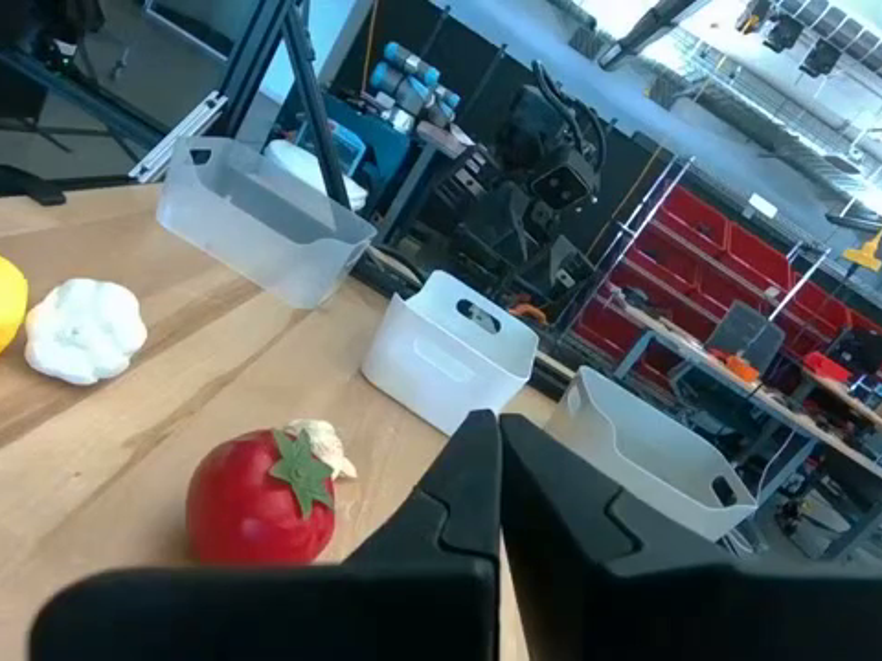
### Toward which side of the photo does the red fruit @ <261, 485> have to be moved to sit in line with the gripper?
Right

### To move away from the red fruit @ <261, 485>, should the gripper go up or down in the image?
Up

